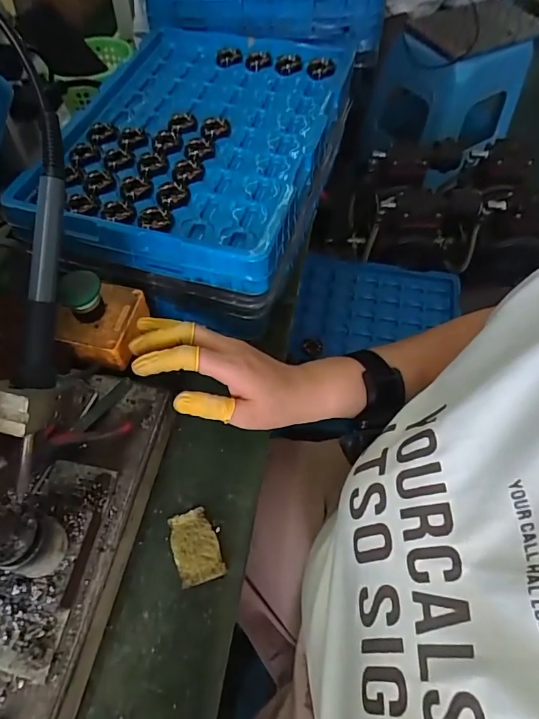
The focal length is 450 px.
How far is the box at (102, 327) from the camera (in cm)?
39.6
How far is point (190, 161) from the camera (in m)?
0.472
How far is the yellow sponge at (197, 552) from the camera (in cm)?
35.0
